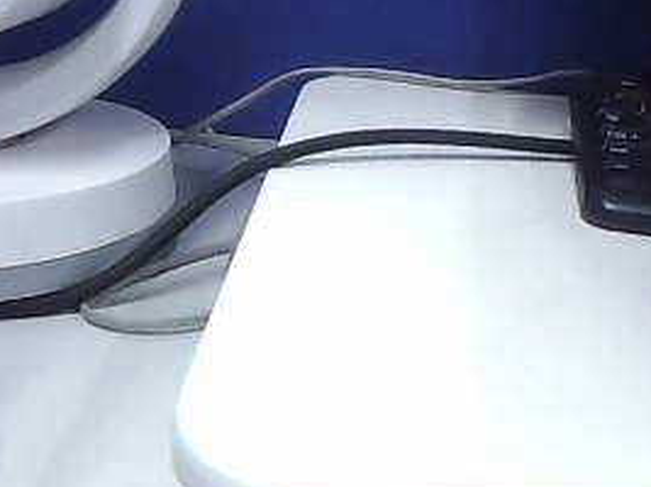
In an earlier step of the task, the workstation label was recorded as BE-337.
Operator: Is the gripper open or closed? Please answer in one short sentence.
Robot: The gripper is not visible in the photo, so its state cannot be determined.
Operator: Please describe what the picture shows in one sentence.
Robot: The picture shows a white slab with rounded corners, a black device at the right edge, a white object with a round base at the left, and black and grey cables running in front of a blue background.
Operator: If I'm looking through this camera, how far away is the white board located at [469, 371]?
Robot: Roughly 367 mm from the viewpoint.
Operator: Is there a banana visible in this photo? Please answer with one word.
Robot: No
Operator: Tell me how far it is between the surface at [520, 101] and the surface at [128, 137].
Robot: 252 mm
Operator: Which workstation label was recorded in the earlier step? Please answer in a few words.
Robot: Workstation label BE-337
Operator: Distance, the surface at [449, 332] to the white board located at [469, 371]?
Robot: 28 mm
